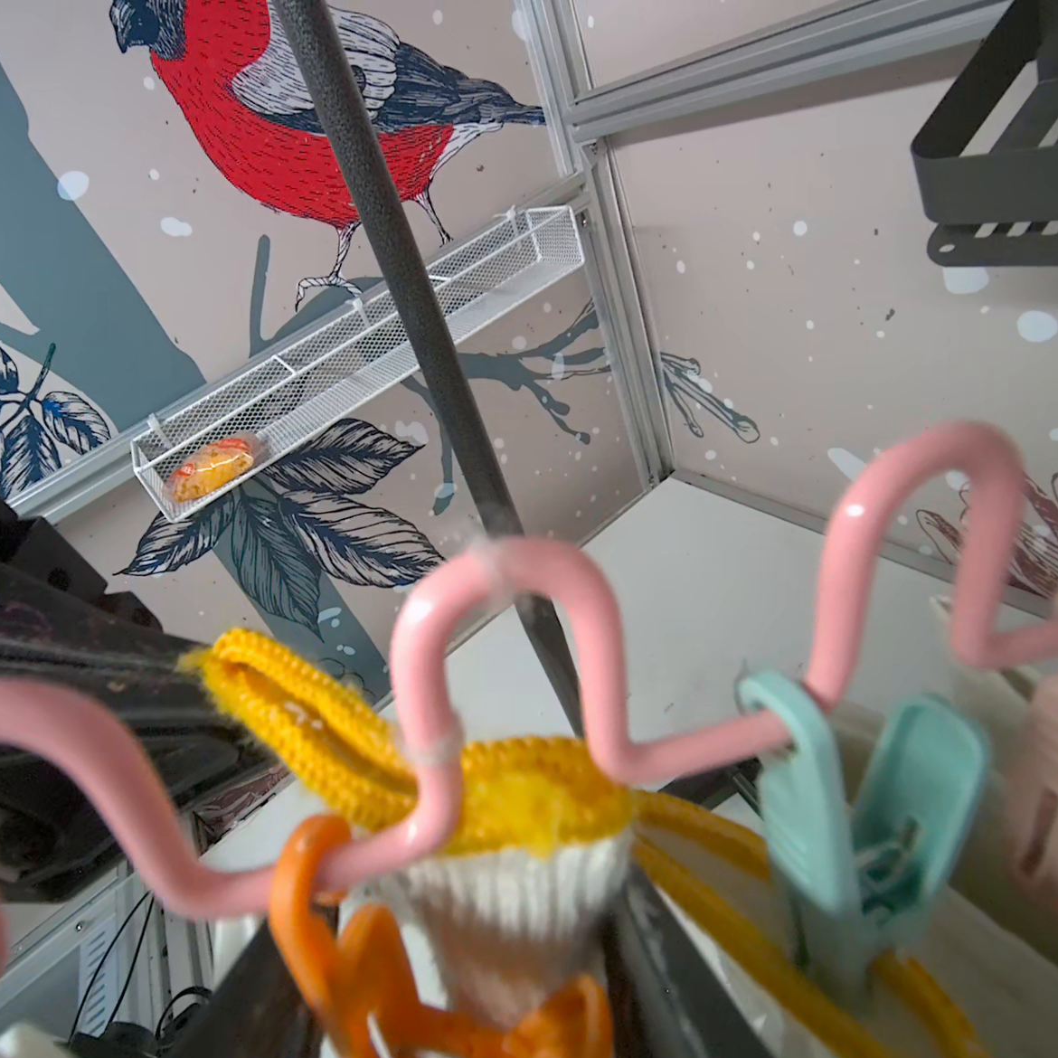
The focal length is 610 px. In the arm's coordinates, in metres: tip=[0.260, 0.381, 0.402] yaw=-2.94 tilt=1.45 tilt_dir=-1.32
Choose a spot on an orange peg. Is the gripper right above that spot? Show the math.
Orange peg: pixel (380, 987)
Spot straight below the gripper: (465, 883)
Offset right in the image ≈ -0.007 m
Offset up in the image ≈ -0.017 m
Image right, in the arm's axes = (cos(yaw), sin(yaw)) = (cos(-2.94), sin(-2.94)) = (-0.980, -0.200)
Image up, in the arm's axes = (-sin(yaw), cos(yaw)) = (0.200, -0.980)
Move = offset right × image right + offset up × image up = -0.007 × (-0.980, -0.200) + (-0.017) × (0.200, -0.980) = (0.003, 0.018) m
Goal = tip + move = (0.260, 0.381) + (0.003, 0.018) = (0.263, 0.399) m
Length of the move = √(0.003² + 0.018²) = 0.018 m
Lined up (within 0.02 m)? 0.018 < 0.02, so yes
